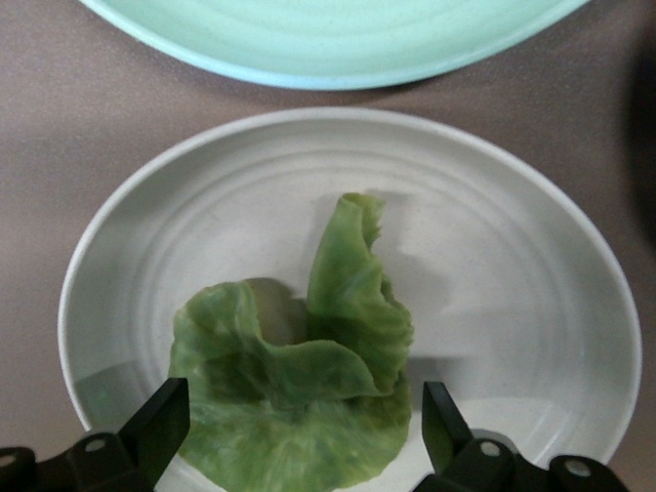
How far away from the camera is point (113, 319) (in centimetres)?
14.7

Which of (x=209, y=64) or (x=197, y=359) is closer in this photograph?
(x=209, y=64)

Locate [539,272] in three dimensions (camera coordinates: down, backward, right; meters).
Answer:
(0.007, -0.125, 0.066)

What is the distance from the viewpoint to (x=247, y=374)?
0.149 metres

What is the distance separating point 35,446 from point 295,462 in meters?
0.142

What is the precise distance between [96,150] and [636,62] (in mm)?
173

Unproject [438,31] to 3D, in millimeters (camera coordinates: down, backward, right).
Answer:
(-55, -99, 27)

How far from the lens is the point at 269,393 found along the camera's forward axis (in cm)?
14.9

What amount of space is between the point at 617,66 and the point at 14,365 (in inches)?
10.26

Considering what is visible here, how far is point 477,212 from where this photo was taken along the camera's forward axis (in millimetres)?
121

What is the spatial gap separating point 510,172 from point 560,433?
103 millimetres

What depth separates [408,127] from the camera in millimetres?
107

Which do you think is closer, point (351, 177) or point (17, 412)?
point (351, 177)

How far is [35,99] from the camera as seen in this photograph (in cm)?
13.4

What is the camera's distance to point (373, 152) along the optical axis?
117 millimetres

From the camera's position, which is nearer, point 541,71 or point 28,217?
point 541,71

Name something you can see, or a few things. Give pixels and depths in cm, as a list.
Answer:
- beige plate (492,268): 13.0 cm
- lettuce (297,400): 14.6 cm

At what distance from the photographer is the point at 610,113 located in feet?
0.390
